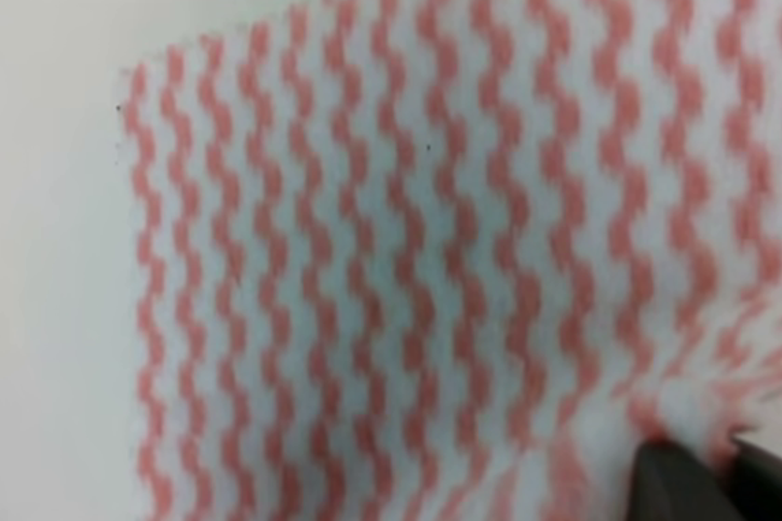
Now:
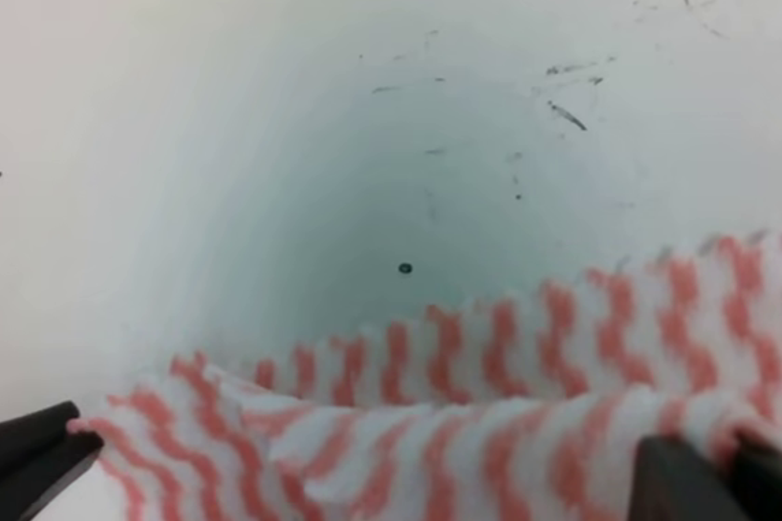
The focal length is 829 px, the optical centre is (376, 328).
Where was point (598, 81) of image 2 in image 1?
out of view
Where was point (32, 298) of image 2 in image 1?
[26, 1]
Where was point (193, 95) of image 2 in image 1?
out of view
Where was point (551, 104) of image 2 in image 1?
out of view
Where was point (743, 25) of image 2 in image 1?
out of view
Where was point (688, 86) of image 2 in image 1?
out of view
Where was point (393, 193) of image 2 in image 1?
out of view
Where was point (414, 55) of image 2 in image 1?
out of view
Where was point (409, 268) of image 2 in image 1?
out of view
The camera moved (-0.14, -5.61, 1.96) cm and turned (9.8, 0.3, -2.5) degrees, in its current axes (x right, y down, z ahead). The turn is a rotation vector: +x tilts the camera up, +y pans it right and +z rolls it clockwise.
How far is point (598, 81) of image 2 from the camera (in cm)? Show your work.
Match in image 1: out of view, so can't triangulate
Depth ≈ 22.3 cm
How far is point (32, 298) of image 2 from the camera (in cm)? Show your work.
Match in image 1: (26, 1)
Lens distortion: small
Without the rotation = (26, 1) rotated by (-9.8, -0.3, 2.5) degrees = (50, 141)
Shift in y = 141 - 298 = -157 px
Pixels from centre = 141 - 328 = -187 px
Depth = (focal length · move down - pixels from centre · move ahead) / shift = (829 · (-5.61) - (-187) · 1.96) / (-157) = (-4650.69 - (-366.52)) / (-157) = -4284.17 / (-157) = 27.3 cm
